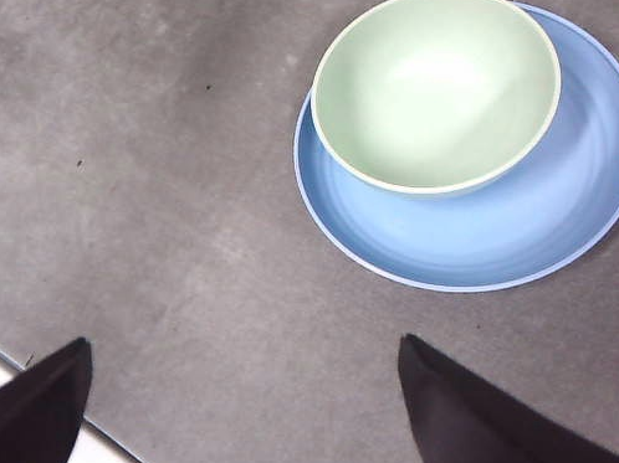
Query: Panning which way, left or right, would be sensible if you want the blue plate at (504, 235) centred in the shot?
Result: Right.
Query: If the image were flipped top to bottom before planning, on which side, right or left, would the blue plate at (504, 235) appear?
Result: Right.
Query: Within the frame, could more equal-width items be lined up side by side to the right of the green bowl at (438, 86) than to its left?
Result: No.
